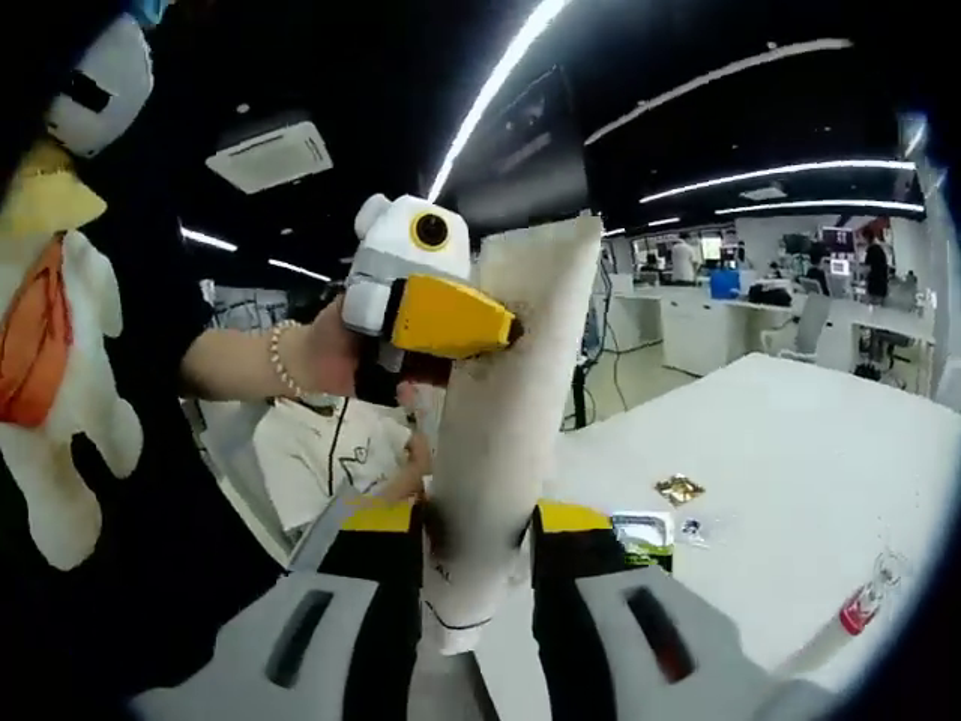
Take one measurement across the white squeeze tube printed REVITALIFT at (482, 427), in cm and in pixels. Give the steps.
Real size ≈ 3.7 cm
Opposite edges: (442, 418), (555, 443)
Apparent size = √((555 - 442)² + (443 - 418)²) = 116 px
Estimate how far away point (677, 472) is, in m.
0.427
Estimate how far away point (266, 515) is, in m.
0.489
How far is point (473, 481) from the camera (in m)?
0.095
